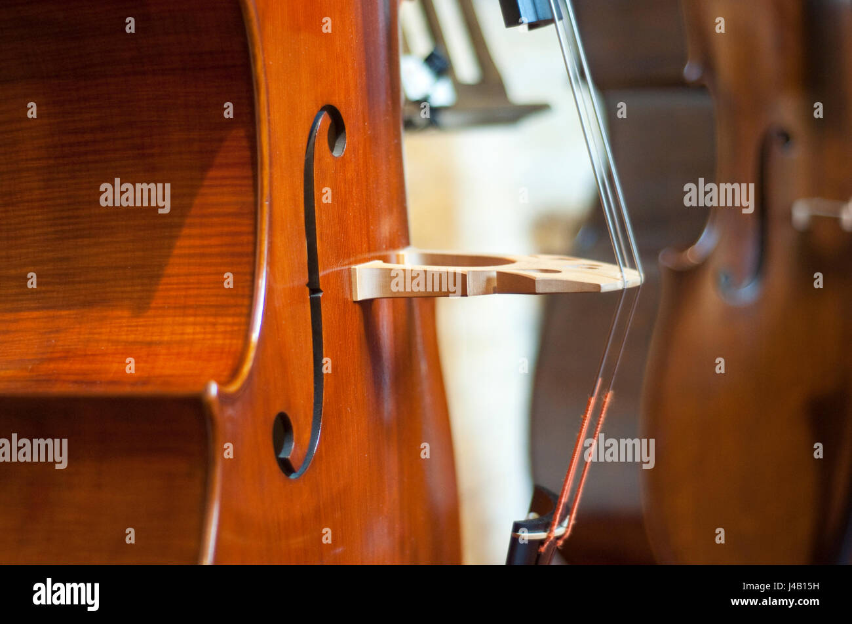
From one end to the other, the f-hole located at (314, 298) is roughly 13.7 cm.
